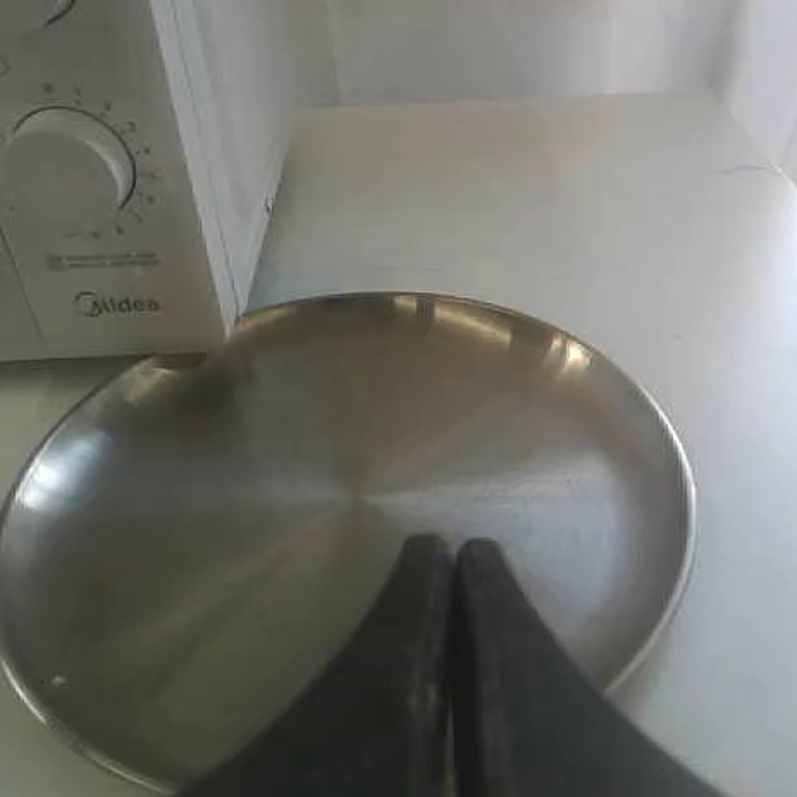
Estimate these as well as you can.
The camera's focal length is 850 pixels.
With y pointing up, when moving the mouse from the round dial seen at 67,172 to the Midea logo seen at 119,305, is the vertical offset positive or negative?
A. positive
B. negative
B
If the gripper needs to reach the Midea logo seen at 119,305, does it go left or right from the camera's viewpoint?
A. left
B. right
A
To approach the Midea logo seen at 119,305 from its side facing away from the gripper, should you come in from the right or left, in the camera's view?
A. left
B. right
A
